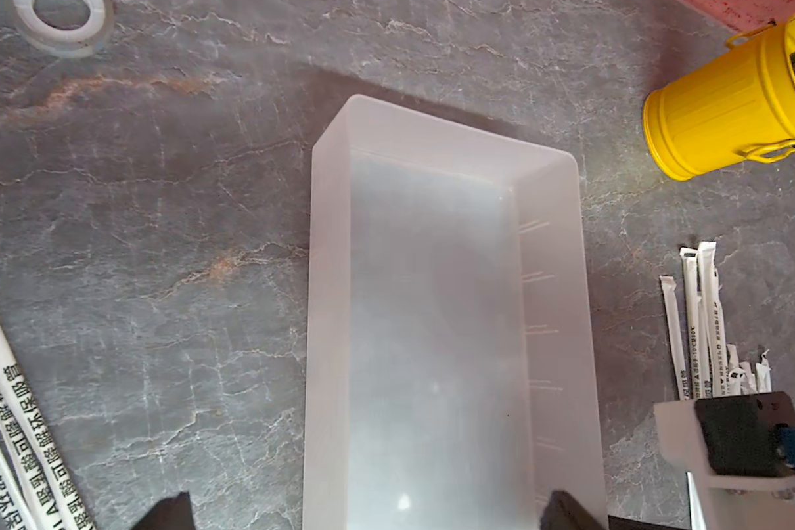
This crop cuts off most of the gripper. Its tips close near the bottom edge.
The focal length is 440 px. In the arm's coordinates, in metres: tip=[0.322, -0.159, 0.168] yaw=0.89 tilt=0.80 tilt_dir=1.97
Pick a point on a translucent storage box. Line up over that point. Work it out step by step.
Translucent storage box: at (454, 425)
Where the gripper would land: (233, 429)
Error right in the picture ≈ 0.139 m
Error up in the picture ≈ -0.005 m
Picture right, in the arm's axes = (cos(yaw), sin(yaw)) = (cos(0.89), sin(0.89)) = (0.629, 0.777)
Picture up, in the arm's axes = (-sin(yaw), cos(yaw)) = (-0.777, 0.629)
Move = error right · picture right + error up · picture up = 0.139 · (0.629, 0.777) + (-0.005) · (-0.777, 0.629) = (0.091, 0.105) m
Goal = tip + move = (0.322, -0.159) + (0.091, 0.105) = (0.413, -0.054) m
Distance to move = √(0.091² + 0.105²) = 0.139 m
Lined up to begin with (within 0.02 m)? 0.139 ≥ 0.02, so no
